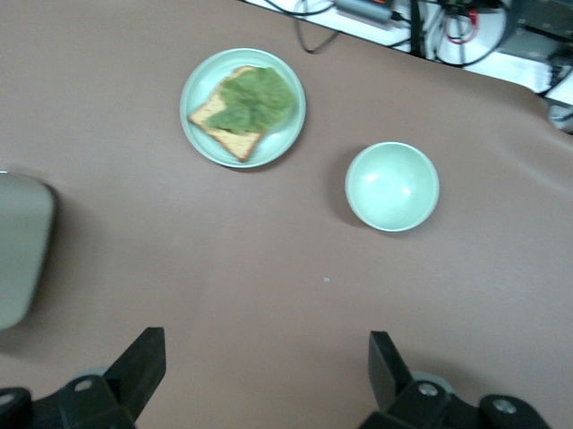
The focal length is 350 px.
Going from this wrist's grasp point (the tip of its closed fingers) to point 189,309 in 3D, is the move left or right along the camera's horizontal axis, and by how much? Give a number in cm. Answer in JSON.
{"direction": "left", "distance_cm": 15.5}

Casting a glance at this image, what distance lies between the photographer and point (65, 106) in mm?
598

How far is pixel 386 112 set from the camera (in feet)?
1.918

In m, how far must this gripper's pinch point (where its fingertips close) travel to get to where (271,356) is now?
0.431

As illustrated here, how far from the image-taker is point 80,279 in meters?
0.579

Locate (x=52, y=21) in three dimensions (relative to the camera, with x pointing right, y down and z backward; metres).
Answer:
(-0.418, -0.349, -0.608)

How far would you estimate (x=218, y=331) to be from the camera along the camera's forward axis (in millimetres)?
568

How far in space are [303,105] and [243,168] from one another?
0.145 meters

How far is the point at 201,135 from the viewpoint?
0.582 meters

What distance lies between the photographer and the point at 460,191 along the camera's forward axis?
1.878ft

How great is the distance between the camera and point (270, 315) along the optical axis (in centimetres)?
56.8

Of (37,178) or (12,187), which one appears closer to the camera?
(12,187)

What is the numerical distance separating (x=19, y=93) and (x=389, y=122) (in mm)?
642

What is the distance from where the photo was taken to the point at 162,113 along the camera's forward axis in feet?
1.947

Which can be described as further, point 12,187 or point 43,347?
point 43,347

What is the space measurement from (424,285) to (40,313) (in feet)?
2.100

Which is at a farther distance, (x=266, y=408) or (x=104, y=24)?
(x=104, y=24)

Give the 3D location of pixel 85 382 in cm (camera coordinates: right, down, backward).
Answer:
(-6.2, 5.1, -10.5)

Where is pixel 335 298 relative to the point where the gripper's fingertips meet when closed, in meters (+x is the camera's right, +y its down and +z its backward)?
(0.085, 0.069, -0.402)

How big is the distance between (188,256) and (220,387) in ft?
0.720

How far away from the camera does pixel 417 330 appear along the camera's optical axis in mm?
560

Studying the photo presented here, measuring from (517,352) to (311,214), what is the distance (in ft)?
1.308

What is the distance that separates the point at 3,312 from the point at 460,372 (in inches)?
28.33

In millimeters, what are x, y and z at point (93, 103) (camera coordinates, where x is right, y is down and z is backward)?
(-340, -200, -597)

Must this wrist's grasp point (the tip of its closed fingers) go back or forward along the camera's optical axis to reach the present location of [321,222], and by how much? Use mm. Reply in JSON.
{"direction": "forward", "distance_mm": 411}
